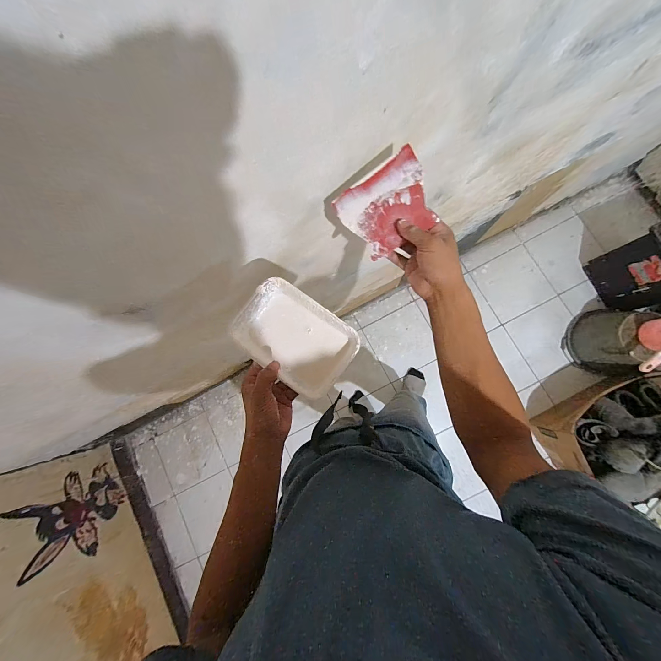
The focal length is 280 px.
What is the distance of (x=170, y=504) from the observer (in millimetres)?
1278

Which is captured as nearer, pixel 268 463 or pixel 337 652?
pixel 337 652

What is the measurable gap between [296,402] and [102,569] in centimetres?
89.5

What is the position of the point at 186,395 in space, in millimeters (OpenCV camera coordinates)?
(-605, 275, 1183)

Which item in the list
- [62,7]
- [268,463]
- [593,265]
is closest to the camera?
[62,7]

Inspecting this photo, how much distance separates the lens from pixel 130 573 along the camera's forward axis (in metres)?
1.065

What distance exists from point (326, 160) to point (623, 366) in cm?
138.4

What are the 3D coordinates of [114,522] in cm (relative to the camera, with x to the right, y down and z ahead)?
(-86.1, 76.5, 111.9)

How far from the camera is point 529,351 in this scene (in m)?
1.293

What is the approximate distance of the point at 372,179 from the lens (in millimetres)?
394

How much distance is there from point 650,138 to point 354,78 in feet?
5.254

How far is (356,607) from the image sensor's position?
300 mm

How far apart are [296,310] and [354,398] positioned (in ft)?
3.185

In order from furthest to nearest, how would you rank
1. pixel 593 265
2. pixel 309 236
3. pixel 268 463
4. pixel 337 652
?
1. pixel 593 265
2. pixel 309 236
3. pixel 268 463
4. pixel 337 652

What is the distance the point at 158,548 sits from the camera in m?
1.213

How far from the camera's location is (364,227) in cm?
41.9

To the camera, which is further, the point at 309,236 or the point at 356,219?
the point at 309,236

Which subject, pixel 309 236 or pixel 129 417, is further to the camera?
pixel 129 417

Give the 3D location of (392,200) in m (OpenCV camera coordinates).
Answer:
(0.088, -0.184, 0.397)

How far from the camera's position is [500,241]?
133.7 cm

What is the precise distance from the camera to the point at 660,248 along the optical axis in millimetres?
987

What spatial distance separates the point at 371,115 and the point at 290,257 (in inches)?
11.48

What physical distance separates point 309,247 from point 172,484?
1341 mm
